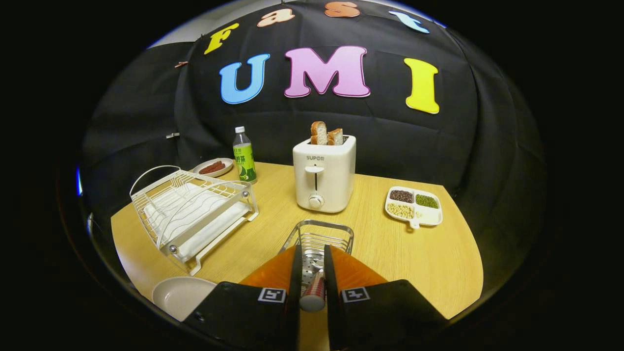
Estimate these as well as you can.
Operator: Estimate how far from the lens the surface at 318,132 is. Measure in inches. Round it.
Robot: 15 in.
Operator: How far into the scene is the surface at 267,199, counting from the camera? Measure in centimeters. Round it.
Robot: 42 cm.
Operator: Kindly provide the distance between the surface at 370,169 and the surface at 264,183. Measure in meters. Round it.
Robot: 0.43 m.
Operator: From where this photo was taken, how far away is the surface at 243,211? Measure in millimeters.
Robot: 341 mm.
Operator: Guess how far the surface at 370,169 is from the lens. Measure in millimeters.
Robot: 645 mm.
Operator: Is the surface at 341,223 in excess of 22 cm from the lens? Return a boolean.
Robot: True
